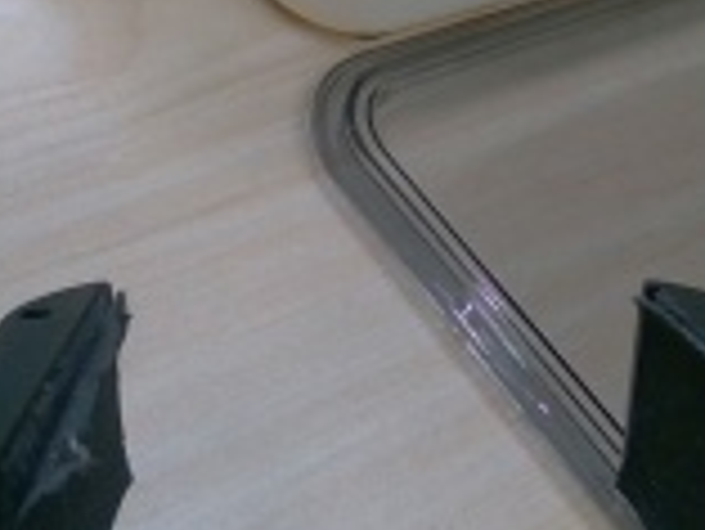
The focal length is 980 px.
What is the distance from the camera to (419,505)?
171mm

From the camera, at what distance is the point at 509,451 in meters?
0.184

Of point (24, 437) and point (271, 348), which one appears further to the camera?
point (271, 348)

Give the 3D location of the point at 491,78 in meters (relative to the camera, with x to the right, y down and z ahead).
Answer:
(0.034, -0.046, 0.247)

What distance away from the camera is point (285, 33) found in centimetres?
23.4

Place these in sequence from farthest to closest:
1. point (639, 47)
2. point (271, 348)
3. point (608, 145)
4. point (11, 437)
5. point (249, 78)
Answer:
point (639, 47), point (608, 145), point (249, 78), point (271, 348), point (11, 437)

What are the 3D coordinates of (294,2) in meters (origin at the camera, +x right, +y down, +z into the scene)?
(-0.014, -0.062, 0.231)

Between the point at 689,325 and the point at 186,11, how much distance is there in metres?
0.164

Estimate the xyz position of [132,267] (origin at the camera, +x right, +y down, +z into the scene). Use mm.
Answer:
(-42, 0, 182)

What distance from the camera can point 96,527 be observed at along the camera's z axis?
9.0 cm

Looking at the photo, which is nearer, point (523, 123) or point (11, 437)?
point (11, 437)

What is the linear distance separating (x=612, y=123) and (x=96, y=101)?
0.129 metres

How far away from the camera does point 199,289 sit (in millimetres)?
184

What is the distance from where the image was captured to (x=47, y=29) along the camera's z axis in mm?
212

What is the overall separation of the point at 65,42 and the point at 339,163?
6.6 cm

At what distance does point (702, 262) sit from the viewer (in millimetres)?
231

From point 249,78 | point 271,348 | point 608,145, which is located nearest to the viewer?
point 271,348

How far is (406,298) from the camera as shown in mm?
198

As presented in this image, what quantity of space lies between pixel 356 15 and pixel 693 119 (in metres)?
0.097

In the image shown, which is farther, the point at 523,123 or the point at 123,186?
the point at 523,123

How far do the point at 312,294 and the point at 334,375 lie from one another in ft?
0.059

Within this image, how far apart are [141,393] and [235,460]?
0.020 m

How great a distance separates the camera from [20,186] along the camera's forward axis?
0.608 feet
